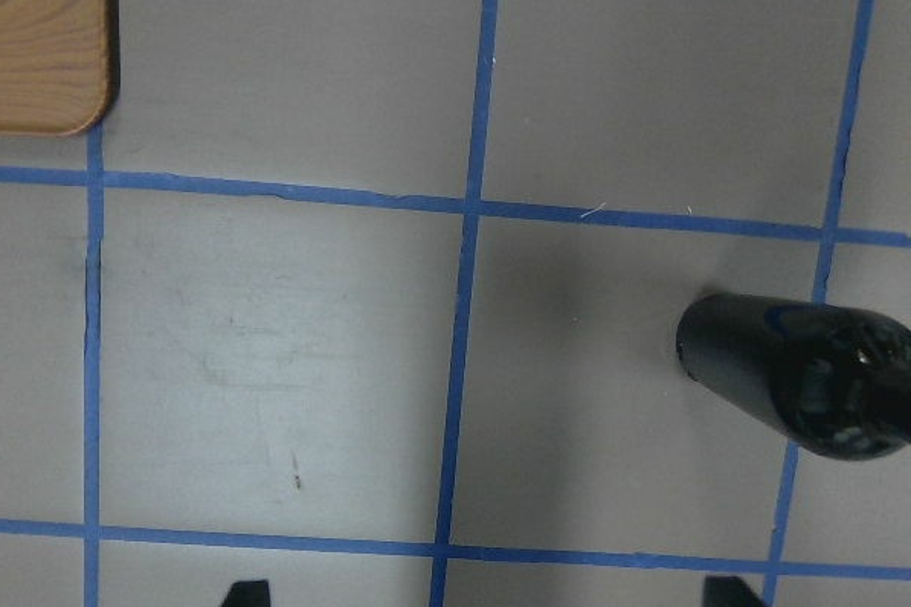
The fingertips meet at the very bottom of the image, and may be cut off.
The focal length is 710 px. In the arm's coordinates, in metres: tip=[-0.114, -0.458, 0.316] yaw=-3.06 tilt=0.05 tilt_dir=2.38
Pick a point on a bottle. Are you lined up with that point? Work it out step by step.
Bottle: pixel (821, 372)
Spot straight below the gripper: (429, 358)
Gap right in the image ≈ 0.174 m
Gap up in the image ≈ 0.018 m
Image right, in the arm's axes = (cos(yaw), sin(yaw)) = (cos(-3.06), sin(-3.06)) = (-0.997, -0.082)
Image up, in the arm's axes = (-sin(yaw), cos(yaw)) = (0.082, -0.997)
Move = gap right * image right + gap up * image up = 0.174 * (-0.997, -0.082) + 0.018 * (0.082, -0.997) = (-0.172, -0.032) m
New position = tip + move = (-0.114, -0.458) + (-0.172, -0.032) = (-0.286, -0.490) m
Distance to move = sqrt((-0.172)^2 + (-0.032)^2) = 0.175 m
Lined up (within 0.02 m)? 0.175 >= 0.02, so no
